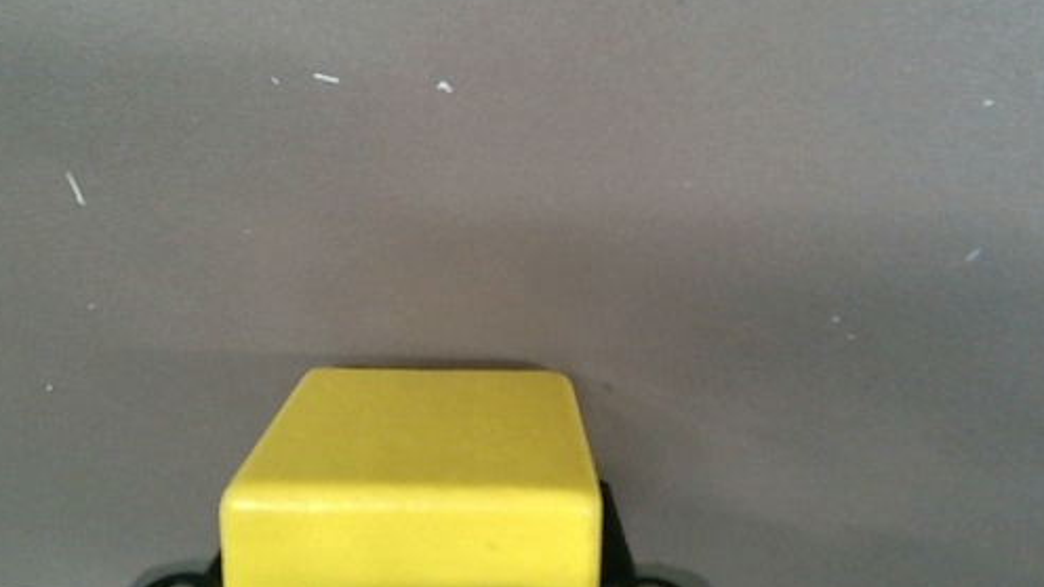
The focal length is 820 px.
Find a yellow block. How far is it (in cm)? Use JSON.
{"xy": [413, 512], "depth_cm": 10.8}
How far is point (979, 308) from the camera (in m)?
0.147
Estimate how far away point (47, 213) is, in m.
0.157
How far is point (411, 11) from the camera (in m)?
0.144
